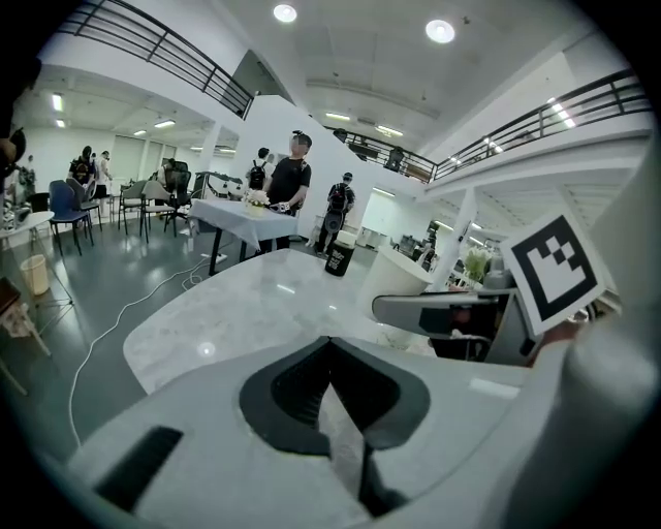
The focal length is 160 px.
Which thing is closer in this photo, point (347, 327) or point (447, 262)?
point (347, 327)

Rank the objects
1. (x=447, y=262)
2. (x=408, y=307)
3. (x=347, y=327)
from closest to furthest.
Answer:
1. (x=408, y=307)
2. (x=347, y=327)
3. (x=447, y=262)

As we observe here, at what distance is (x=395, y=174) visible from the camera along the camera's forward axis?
434.8 cm

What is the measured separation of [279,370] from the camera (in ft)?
0.204

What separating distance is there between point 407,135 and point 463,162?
290.9 cm

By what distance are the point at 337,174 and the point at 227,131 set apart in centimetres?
306.5

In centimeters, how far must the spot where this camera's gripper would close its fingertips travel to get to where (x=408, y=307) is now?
6.1

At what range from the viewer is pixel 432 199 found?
4.017 m

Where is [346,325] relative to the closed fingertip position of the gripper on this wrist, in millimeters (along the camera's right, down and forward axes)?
(28, 89, 213)

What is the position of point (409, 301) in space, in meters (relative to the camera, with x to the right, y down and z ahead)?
(0.068, 0.035, 0.123)

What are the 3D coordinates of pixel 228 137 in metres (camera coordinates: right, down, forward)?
(-2.737, -3.318, 3.123)

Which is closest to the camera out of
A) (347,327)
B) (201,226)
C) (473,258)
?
(347,327)

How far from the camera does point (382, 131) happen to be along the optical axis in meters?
4.720

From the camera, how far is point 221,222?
1.011m

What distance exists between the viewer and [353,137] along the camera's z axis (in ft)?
14.596

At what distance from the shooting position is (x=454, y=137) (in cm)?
331.8

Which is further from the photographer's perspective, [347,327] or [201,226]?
[201,226]

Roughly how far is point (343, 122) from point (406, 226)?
15.358 ft

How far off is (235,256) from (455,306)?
7.346 feet

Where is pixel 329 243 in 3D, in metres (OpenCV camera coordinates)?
(-0.004, -0.377, 3.382)

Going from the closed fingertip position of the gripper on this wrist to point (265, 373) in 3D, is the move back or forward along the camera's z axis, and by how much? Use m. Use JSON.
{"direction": "back", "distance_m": 0.051}

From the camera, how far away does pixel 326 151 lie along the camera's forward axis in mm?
3125

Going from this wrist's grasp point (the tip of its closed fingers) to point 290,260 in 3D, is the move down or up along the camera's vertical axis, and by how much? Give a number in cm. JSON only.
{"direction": "up", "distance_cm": 5.2}

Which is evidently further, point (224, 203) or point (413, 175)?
point (413, 175)

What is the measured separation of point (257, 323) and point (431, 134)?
7.050 meters

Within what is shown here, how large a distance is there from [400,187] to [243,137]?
15.429ft

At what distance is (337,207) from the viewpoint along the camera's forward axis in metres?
2.990
